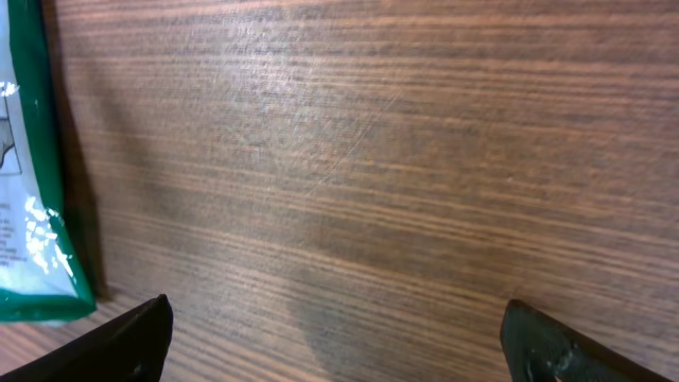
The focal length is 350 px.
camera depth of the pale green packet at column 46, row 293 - 164 mm
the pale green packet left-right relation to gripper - Left
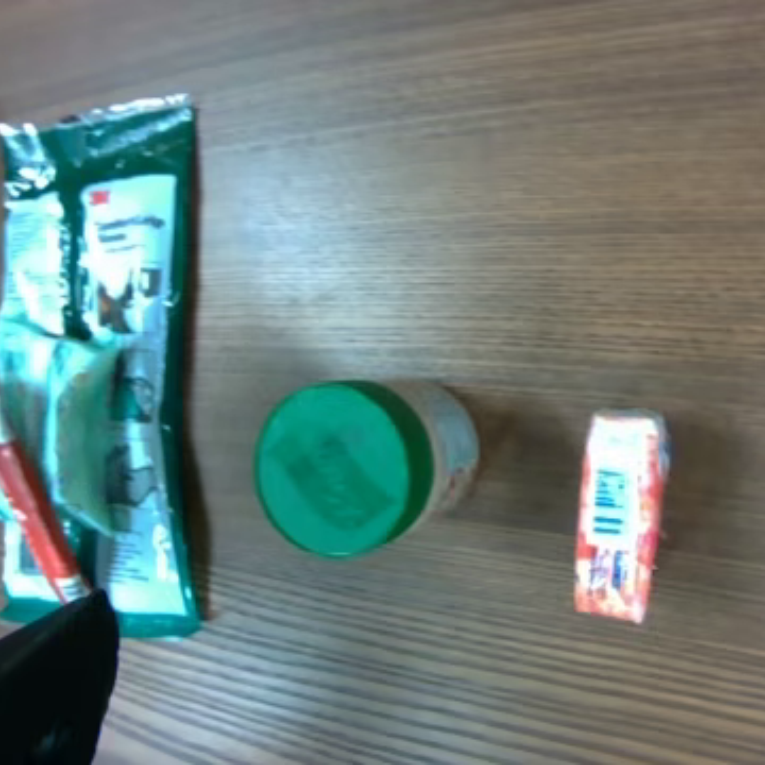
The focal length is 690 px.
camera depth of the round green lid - 251 mm
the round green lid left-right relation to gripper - Left
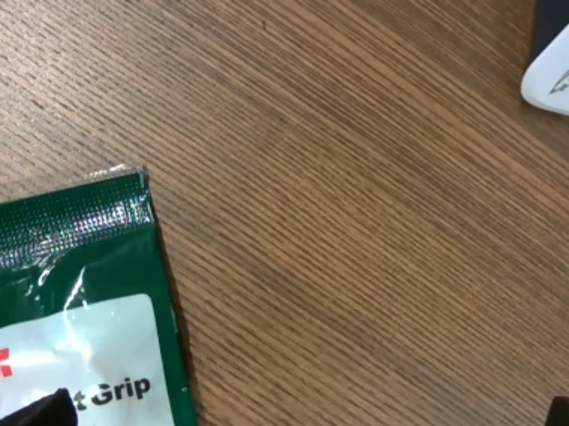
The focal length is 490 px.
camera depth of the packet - 138 mm
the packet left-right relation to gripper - Left
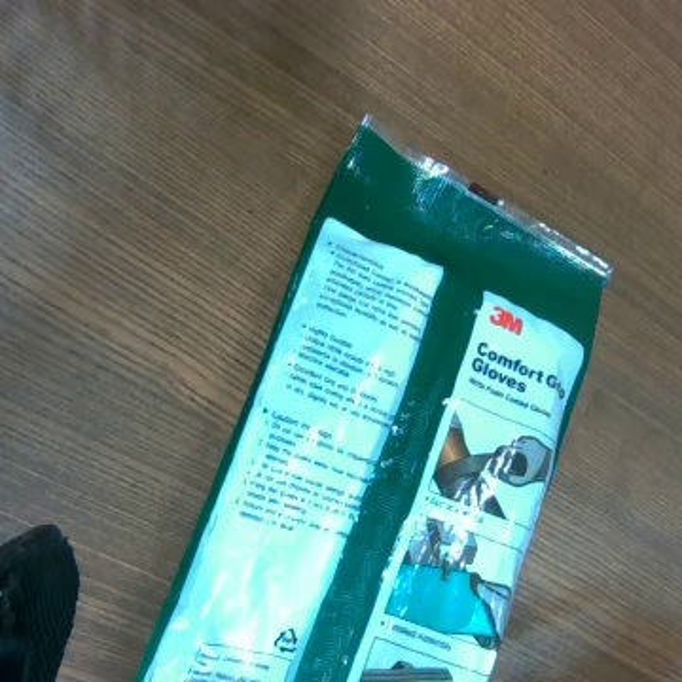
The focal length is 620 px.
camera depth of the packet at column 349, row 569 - 221 mm
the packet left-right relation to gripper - Left
